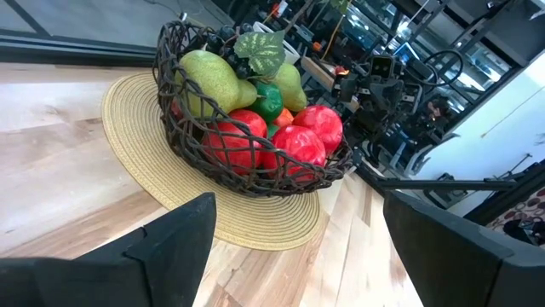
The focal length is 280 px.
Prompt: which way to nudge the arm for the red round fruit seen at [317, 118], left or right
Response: right

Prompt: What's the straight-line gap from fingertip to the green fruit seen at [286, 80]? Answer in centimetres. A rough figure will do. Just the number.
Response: 38

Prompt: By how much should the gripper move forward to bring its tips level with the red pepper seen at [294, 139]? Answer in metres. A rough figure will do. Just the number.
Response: 0.23

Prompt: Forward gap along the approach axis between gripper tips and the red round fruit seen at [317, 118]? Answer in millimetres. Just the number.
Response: 313

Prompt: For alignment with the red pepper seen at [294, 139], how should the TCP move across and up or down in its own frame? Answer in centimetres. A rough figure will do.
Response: right by 1; down by 4

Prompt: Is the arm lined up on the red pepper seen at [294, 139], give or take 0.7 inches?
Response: no

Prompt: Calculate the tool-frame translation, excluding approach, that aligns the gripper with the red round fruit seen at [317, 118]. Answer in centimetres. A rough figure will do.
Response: right by 5; down by 3

